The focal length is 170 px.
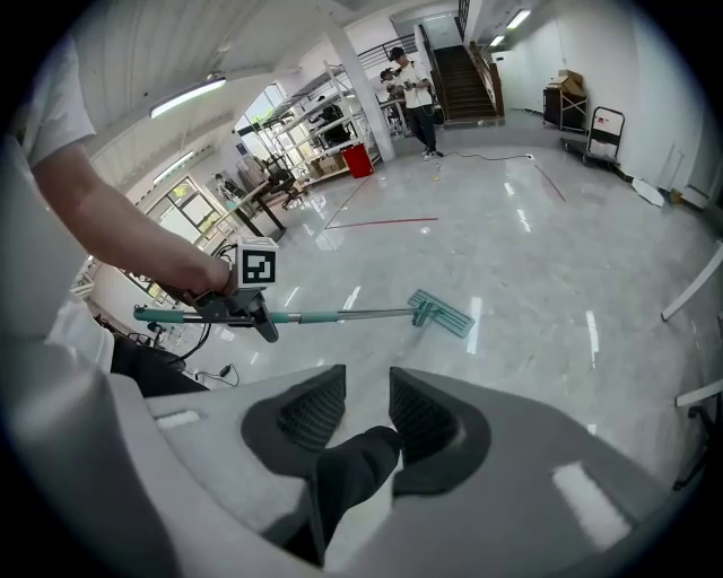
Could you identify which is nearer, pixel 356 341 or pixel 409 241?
pixel 356 341

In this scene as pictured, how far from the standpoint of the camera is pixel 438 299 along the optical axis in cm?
82.5

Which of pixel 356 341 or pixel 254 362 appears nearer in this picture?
pixel 356 341

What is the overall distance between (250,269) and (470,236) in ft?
3.827

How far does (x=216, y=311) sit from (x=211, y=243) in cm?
599.3

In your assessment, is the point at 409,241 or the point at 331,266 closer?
the point at 409,241

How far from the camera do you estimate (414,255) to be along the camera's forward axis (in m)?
1.057

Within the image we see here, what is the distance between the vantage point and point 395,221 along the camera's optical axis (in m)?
1.338

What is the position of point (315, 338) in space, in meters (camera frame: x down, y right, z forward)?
(0.301, -0.294, 0.966)

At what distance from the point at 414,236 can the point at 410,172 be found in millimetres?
1337

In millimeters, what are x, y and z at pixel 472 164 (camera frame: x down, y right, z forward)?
(-1434, 1247, 1531)

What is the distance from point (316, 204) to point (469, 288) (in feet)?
7.704

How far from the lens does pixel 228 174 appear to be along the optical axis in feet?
12.603

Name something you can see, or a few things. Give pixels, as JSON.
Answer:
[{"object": "dark trouser leg", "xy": [345, 469]}, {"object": "staircase", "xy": [460, 69]}]

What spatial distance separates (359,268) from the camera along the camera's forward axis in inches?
46.19

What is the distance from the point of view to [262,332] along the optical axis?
29.2 cm

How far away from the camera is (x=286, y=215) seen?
2693 mm

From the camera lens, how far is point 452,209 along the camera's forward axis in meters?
1.182
